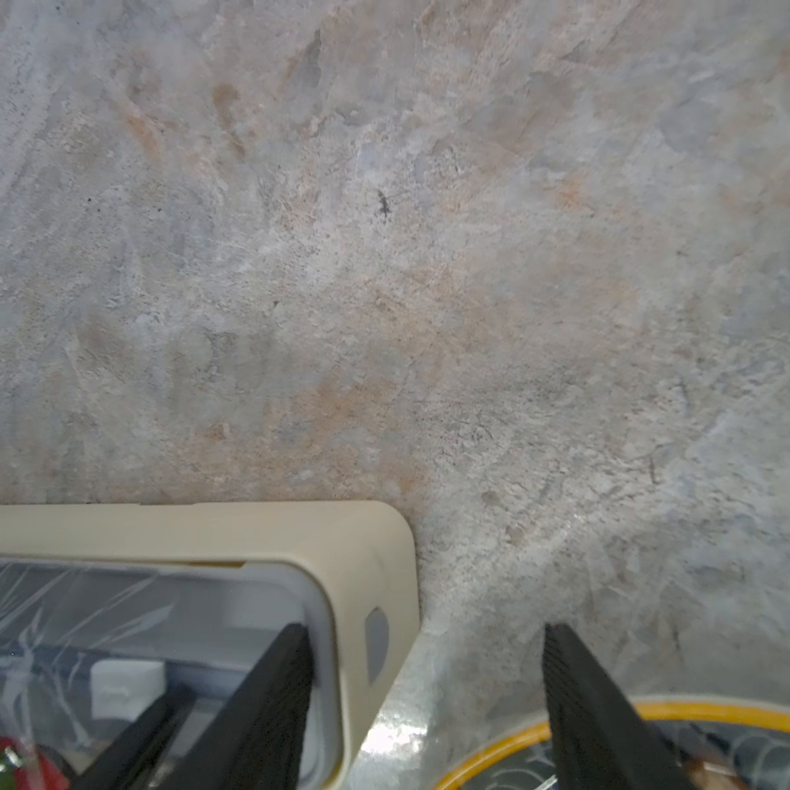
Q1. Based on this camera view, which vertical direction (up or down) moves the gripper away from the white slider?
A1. up

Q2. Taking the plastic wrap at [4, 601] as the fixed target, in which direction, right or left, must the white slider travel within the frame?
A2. left

